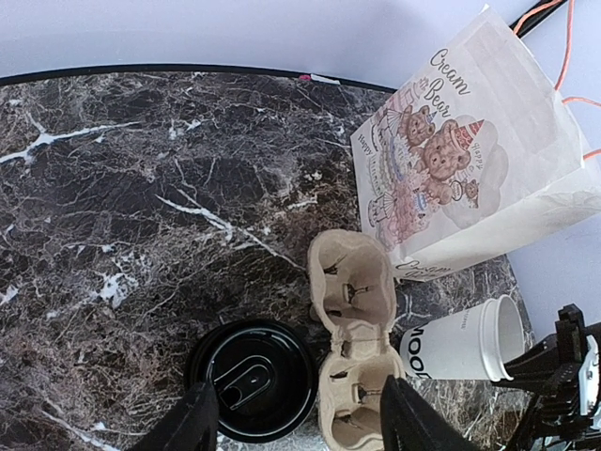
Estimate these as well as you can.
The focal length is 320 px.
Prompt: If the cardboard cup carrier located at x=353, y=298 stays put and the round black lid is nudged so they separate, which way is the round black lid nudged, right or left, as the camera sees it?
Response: left

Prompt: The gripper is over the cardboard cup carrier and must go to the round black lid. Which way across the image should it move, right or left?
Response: left

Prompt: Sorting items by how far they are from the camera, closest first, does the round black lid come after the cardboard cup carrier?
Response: no

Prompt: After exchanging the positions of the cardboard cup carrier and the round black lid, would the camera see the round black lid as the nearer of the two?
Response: no

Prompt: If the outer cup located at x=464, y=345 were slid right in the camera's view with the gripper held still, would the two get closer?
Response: no

